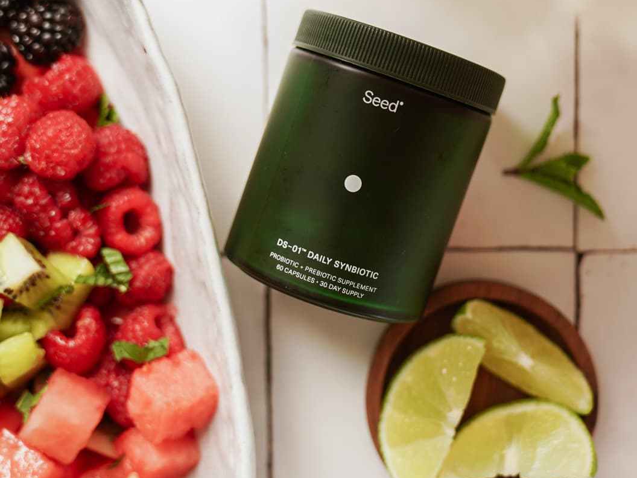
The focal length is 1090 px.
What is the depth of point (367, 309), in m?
0.355
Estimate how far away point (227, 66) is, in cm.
40.3
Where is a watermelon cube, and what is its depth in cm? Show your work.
Pixel: (65, 416)
Edge pixels: (42, 451), (89, 379)
Span in pixels = √((89 - 42)² + (451 - 379)²) = 86 px
Real span ≈ 2.9 cm
Distance from the camera = focal length · real span / span in pixels = 1090 · 2.9 / 86 = 36.8 cm
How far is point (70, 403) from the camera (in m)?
0.371
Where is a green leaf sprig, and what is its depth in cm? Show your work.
Pixel: (557, 168)
Edge pixels: (536, 137), (601, 219)
Span in pixels = √((601 - 536)² + (219 - 137)²) = 105 px
Real span ≈ 3.9 cm
Distance from the camera = focal length · real span / span in pixels = 1090 · 3.9 / 105 = 40.5 cm
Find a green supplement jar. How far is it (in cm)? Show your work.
Pixel: (362, 169)
Edge pixels: (314, 301), (408, 38)
Span in pixels = √((408 - 314)² + (301 - 38)²) = 279 px
Real span ≈ 9.0 cm
Distance from the camera = focal length · real span / span in pixels = 1090 · 9.0 / 279 = 35.2 cm
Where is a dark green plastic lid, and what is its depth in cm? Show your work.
Pixel: (399, 60)
Edge pixels: (300, 25), (500, 93)
Span in pixels = √((500 - 300)² + (93 - 25)²) = 211 px
Real span ≈ 6.8 cm
Distance from the camera = focal length · real span / span in pixels = 1090 · 6.8 / 211 = 35.1 cm
